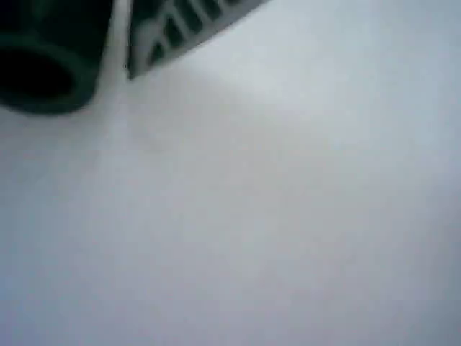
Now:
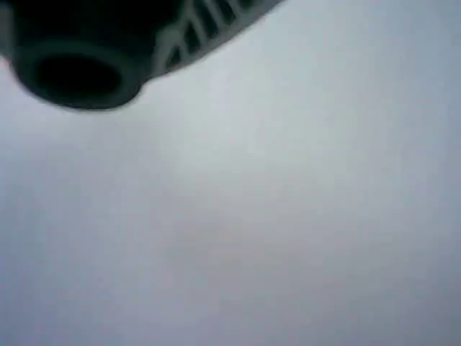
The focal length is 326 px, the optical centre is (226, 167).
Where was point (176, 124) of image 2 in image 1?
[248, 150]
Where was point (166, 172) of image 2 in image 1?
[224, 200]
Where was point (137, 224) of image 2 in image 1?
[180, 248]
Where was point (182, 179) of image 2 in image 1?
[240, 210]
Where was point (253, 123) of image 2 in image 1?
[338, 163]
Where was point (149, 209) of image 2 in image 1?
[196, 235]
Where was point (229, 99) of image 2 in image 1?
[318, 132]
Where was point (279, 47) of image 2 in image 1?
[396, 82]
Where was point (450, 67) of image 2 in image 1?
out of view
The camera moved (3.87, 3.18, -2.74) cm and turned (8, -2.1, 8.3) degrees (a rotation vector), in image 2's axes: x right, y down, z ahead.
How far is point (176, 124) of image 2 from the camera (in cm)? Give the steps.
In image 1: (248, 150)
Lens distortion: small
Corrected for the turn = (248, 150) rotated by (-8, 2.1, -8.3) degrees = (261, 192)
Parallax in x = 261 − 176 = 85 px
Pixels from centre = 261 − 226 = 35 px
Depth = (focal length × move right − pixels from centre × move ahead) ÷ parallax = (326 × 3.87 − 35 × (-2.74)) ÷ 85 = (1261.62 − (-95.9)) ÷ 85 = 1357.52 ÷ 85 = 16.0 cm
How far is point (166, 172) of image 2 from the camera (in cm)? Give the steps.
In image 1: (224, 200)
Lens distortion: small
Corrected for the turn = (224, 200) rotated by (-8, 2.1, -8.3) degrees = (244, 246)
Parallax in x = 244 − 166 = 78 px
Pixels from centre = 244 − 226 = 18 px
Depth = (focal length × move right − pixels from centre × move ahead) ÷ parallax = (326 × 3.87 − 18 × (-2.74)) ÷ 78 = (1261.62 − (-49.32)) ÷ 78 = 1310.94 ÷ 78 = 16.8 cm
